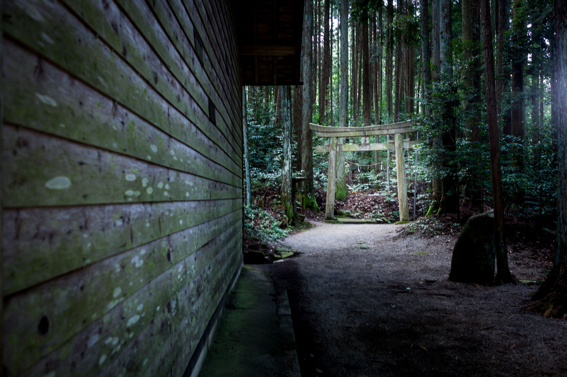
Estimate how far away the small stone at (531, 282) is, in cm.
471.5
